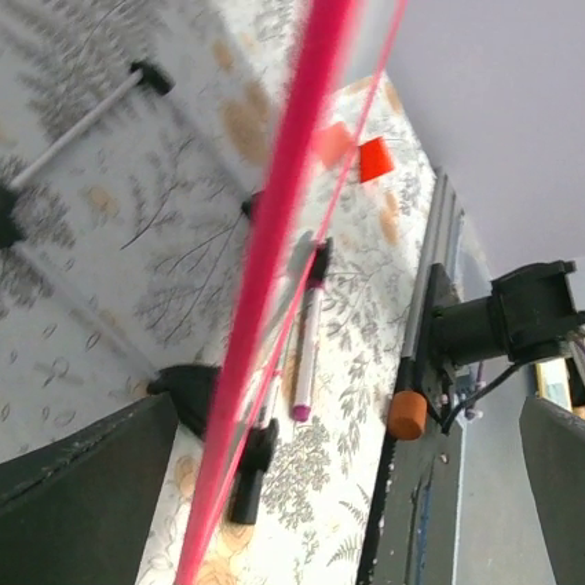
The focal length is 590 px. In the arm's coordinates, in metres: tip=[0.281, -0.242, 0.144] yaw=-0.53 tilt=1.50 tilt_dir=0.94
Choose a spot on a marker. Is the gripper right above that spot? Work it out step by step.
Marker: pixel (311, 333)
Going straight down, the gripper lands at: (25, 497)
Gap right in the image ≈ 0.153 m
Gap up in the image ≈ 0.151 m
Image right, in the arm's axes = (cos(yaw), sin(yaw)) = (cos(-0.53), sin(-0.53)) = (0.863, -0.506)
Image up, in the arm's axes = (-sin(yaw), cos(yaw)) = (0.506, 0.863)
Move = gap right · image right + gap up · image up = 0.153 · (0.863, -0.506) + 0.151 · (0.506, 0.863) = (0.208, 0.053) m
Target = tip + move = (0.281, -0.242) + (0.208, 0.053) = (0.489, -0.189) m
Distance to move = √(0.208² + 0.053²) = 0.215 m
Lined up (within 0.02 m)? 0.215 ≥ 0.02, so no
